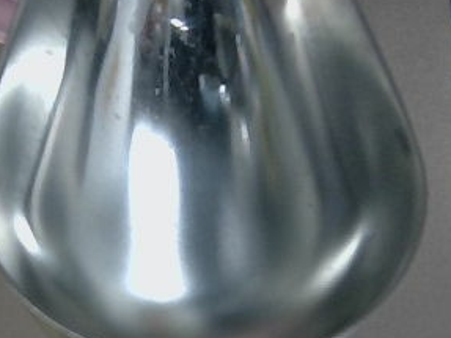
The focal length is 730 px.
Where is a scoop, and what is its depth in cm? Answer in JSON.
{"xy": [200, 192], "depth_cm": 14.4}
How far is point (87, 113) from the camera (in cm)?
14.8
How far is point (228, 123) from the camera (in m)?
0.14
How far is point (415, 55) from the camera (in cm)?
36.7
